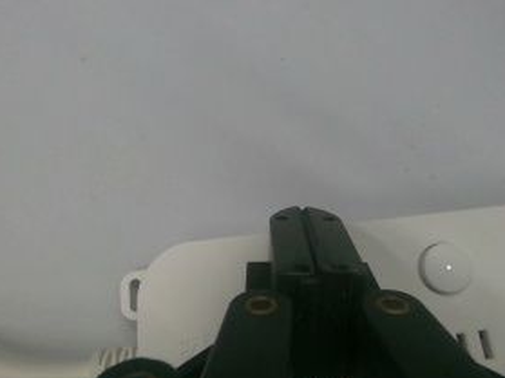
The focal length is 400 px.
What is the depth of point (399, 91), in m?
0.170
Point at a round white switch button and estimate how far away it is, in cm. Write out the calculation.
Pixel: (444, 263)
Opposite edges: (420, 268), (471, 268)
Span in pixels = 471 - 420 = 51 px
Actual span ~ 1.5 cm
Distance from the camera = focal length * actual span / span in pixels = 400 * 1.5 / 51 = 11.8 cm
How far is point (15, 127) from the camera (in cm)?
15.9
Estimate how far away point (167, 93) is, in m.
0.165
